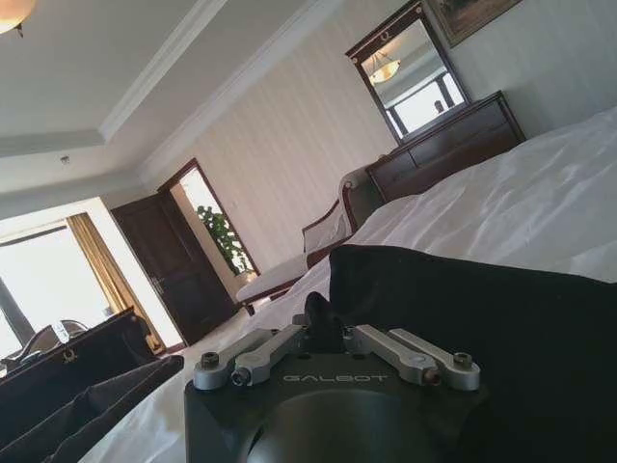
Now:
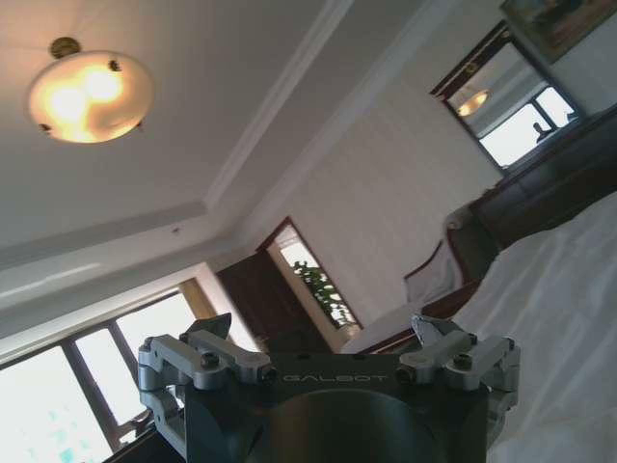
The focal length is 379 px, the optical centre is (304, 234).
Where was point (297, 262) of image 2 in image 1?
[201, 207]
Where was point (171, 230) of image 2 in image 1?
[58, 157]
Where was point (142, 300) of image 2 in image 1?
[21, 232]
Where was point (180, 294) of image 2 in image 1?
[68, 229]
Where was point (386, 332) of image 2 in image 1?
[280, 278]
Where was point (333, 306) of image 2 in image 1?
[234, 252]
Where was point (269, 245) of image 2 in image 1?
[172, 186]
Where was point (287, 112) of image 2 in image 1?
[201, 46]
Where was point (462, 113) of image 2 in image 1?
[375, 79]
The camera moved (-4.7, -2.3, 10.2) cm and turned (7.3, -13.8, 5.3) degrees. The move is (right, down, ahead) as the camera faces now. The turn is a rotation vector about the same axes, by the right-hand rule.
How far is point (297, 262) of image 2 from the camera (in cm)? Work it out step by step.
Match in image 1: (201, 207)
Lens distortion: small
Corrected for the turn = (201, 207) rotated by (-7.3, 13.8, -5.3) degrees = (295, 261)
Disparity in x = 295 - 297 = -2 px, too small to triangulate
Estimated depth ≈ 520.5 cm
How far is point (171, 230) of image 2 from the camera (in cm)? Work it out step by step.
Match in image 1: (58, 157)
Lens distortion: small
Corrected for the turn = (58, 157) rotated by (-7.3, 13.8, -5.3) degrees = (171, 228)
Disparity in y = 228 - 230 = -2 px, too small to triangulate
Estimated depth ≈ 404.8 cm
